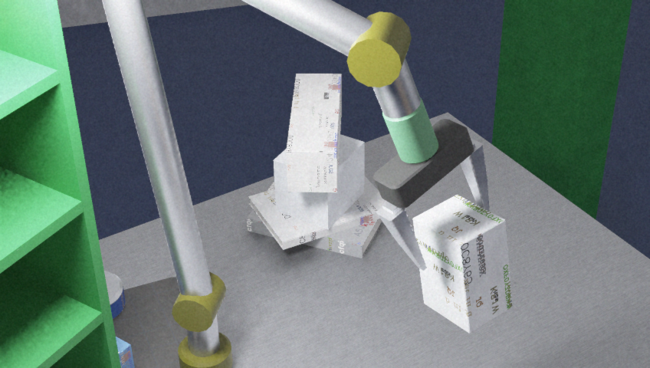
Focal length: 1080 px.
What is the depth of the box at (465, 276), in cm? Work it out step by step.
Actual size ≈ 15.1 cm
Endpoints: (455, 195), (473, 329)
Size in the image = √((473 - 455)² + (329 - 195)²) = 135 px
Distance from the camera = focal length · actual size / size in the image = 1080 · 15.1 / 135 = 120.8 cm
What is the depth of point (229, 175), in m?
2.968
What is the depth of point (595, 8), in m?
2.294
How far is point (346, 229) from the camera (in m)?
1.601
